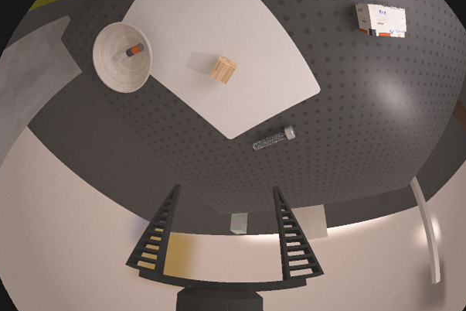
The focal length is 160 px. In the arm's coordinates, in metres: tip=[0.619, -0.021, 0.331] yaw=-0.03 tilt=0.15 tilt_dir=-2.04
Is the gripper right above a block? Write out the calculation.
Block: at (223, 70)
Going straight down, the gripper lands at: (242, 78)
Error right in the image: about -0.031 m
Error up in the image: about 0.030 m
Image right, in the arm's axes = (cos(yaw), sin(yaw)) = (cos(-0.03), sin(-0.03)) = (1.000, -0.030)
Image up, in the arm's axes = (-sin(yaw), cos(yaw)) = (0.030, 1.000)
Move = error right * image right + error up * image up = -0.031 * (1.000, -0.030) + 0.030 * (0.030, 1.000) = (-0.030, 0.031) m
Target = tip + move = (0.619, -0.021) + (-0.030, 0.031) = (0.589, 0.010) m
Distance to move = sqrt((-0.030)^2 + 0.031^2) = 0.043 m
Lined up (within 0.02 m)? 0.043 >= 0.02, so no
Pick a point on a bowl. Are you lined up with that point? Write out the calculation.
Bowl: at (125, 70)
Going straight down, the gripper lands at: (242, 78)
Error right in the image: about -0.260 m
Error up in the image: about 0.046 m
Image right, in the arm's axes = (cos(yaw), sin(yaw)) = (cos(-0.03), sin(-0.03)) = (1.000, -0.030)
Image up, in the arm's axes = (-sin(yaw), cos(yaw)) = (0.030, 1.000)
Move = error right * image right + error up * image up = -0.260 * (1.000, -0.030) + 0.046 * (0.030, 1.000) = (-0.259, 0.054) m
Target = tip + move = (0.619, -0.021) + (-0.259, 0.054) = (0.360, 0.033) m
Distance to move = sqrt((-0.259)^2 + 0.054^2) = 0.265 m
Lined up (within 0.02 m)? 0.265 >= 0.02, so no
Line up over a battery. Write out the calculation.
Battery: at (130, 52)
Going straight down, the gripper lands at: (242, 78)
Error right in the image: about -0.219 m
Error up in the image: about 0.087 m
Image right, in the arm's axes = (cos(yaw), sin(yaw)) = (cos(-0.03), sin(-0.03)) = (1.000, -0.030)
Image up, in the arm's axes = (-sin(yaw), cos(yaw)) = (0.030, 1.000)
Move = error right * image right + error up * image up = -0.219 * (1.000, -0.030) + 0.087 * (0.030, 1.000) = (-0.216, 0.094) m
Target = tip + move = (0.619, -0.021) + (-0.216, 0.094) = (0.403, 0.073) m
Distance to move = sqrt((-0.216)^2 + 0.094^2) = 0.236 m
Lined up before the move (within 0.02 m)? 0.236 >= 0.02, so no
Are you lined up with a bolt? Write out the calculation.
Bolt: at (275, 138)
Going straight down, the gripper lands at: (242, 78)
Error right in the image: about 0.085 m
Error up in the image: about -0.137 m
Image right, in the arm's axes = (cos(yaw), sin(yaw)) = (cos(-0.03), sin(-0.03)) = (1.000, -0.030)
Image up, in the arm's axes = (-sin(yaw), cos(yaw)) = (0.030, 1.000)
Move = error right * image right + error up * image up = 0.085 * (1.000, -0.030) + (-0.137) * (0.030, 1.000) = (0.081, -0.140) m
Target = tip + move = (0.619, -0.021) + (0.081, -0.140) = (0.700, -0.161) m
Distance to move = sqrt(0.081^2 + (-0.140)^2) = 0.162 m
Lined up (within 0.02 m)? 0.162 >= 0.02, so no
